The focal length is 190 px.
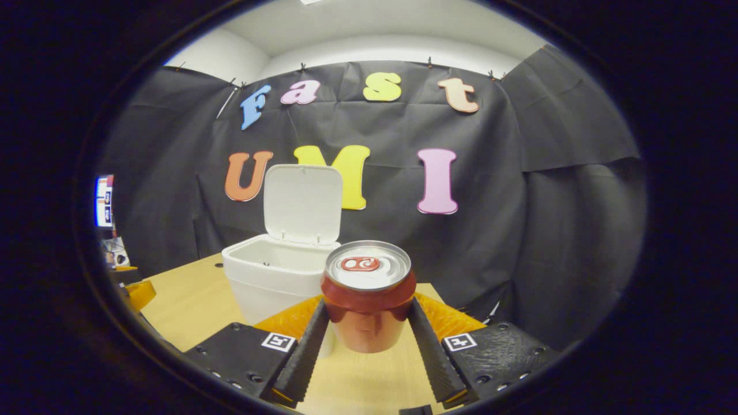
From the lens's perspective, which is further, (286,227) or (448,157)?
(448,157)

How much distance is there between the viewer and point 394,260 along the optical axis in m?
0.11

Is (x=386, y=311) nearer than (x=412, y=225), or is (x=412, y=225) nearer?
(x=386, y=311)

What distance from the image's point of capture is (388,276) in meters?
0.10

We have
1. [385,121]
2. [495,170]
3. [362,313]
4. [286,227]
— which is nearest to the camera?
[362,313]

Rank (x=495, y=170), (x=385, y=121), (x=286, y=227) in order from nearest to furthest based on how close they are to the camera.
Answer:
1. (x=286, y=227)
2. (x=495, y=170)
3. (x=385, y=121)

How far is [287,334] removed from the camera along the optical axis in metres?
0.07

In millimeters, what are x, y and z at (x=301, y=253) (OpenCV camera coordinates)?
(-168, 108, 412)

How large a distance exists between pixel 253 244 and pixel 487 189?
0.85 m

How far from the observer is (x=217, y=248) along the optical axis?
79.4 centimetres

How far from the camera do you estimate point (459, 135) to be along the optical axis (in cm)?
67.2

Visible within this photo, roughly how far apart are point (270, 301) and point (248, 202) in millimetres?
738

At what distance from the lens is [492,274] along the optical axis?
669mm

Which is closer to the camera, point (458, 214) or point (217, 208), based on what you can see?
point (458, 214)

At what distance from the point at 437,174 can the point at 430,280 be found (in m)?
0.53

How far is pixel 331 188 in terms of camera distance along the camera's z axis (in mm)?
400

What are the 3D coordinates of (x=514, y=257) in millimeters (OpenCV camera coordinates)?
(657, 229, 640)

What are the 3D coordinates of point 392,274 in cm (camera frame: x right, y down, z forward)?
(1.2, 4.0, 10.2)

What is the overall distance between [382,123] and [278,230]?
677mm

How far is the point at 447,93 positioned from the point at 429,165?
0.48m

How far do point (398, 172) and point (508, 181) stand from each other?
510 mm

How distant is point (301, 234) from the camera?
0.42m

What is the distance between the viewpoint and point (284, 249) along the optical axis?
41.1cm
